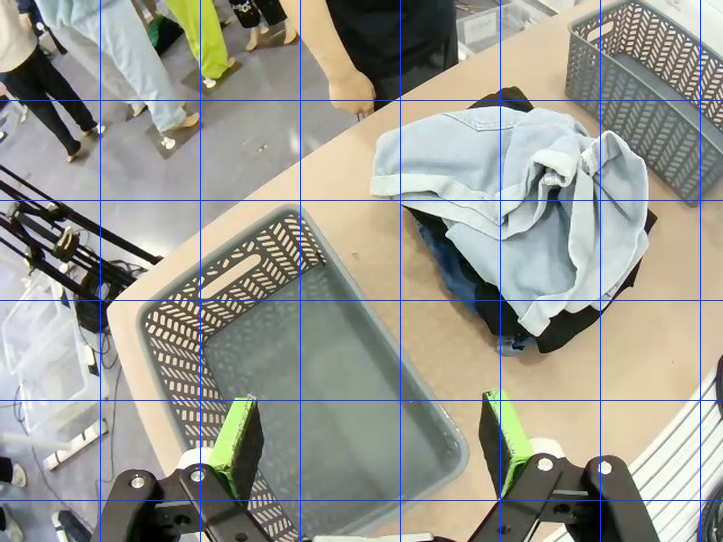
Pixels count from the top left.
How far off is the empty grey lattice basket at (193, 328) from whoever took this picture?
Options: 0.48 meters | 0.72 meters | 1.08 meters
0.48 meters
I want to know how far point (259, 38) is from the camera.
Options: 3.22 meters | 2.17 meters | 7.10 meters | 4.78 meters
2.17 meters
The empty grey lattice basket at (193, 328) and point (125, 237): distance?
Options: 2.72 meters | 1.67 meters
1.67 meters
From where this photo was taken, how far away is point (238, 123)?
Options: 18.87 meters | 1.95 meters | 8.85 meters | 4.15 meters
1.95 meters
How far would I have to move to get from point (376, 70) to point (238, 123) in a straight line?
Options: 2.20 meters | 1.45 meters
1.45 meters
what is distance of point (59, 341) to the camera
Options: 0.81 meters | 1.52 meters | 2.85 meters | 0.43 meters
1.52 meters
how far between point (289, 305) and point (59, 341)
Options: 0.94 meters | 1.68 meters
1.68 meters
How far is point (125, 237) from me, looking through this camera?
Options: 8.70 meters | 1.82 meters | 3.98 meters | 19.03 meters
1.82 meters
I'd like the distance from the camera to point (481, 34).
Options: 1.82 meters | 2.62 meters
1.82 meters
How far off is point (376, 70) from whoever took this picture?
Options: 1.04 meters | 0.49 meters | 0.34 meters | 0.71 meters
0.71 meters
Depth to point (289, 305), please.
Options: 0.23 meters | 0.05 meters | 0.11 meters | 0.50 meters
0.50 meters
